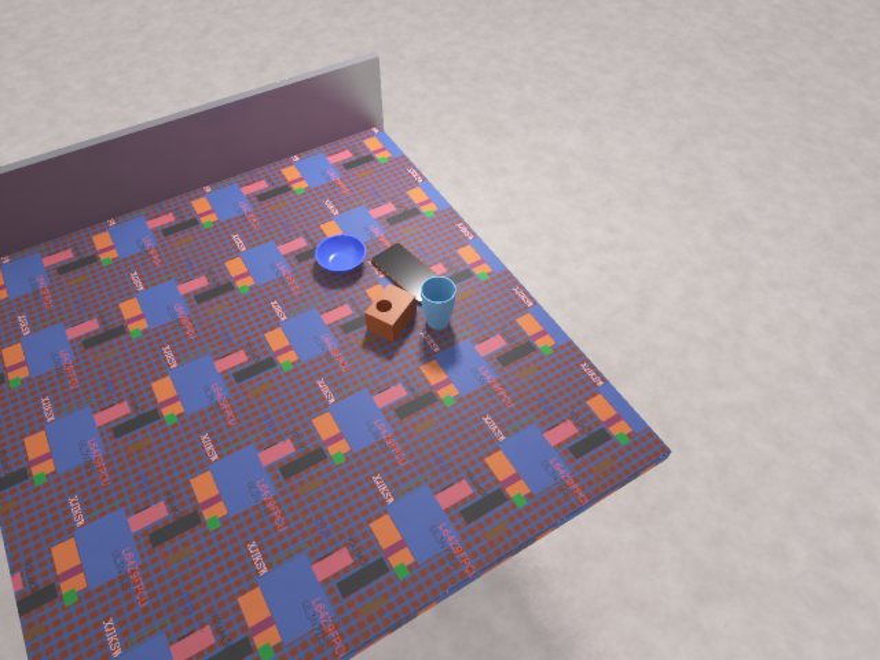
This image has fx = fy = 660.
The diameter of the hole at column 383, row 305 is 2.8 centimeters.
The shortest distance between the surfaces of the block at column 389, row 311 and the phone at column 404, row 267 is 1.7 centimeters.
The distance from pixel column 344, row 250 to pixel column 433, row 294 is 22.4 centimeters.
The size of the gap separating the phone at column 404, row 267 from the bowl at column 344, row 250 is 1.7 centimeters.
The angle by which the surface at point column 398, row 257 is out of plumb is 90°.
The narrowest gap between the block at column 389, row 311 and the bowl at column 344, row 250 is 8.4 centimeters.
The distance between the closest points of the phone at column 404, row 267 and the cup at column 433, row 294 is 2.6 centimeters.
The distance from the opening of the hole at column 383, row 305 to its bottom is 1.8 centimeters.
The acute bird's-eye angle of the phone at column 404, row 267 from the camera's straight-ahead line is 43°.
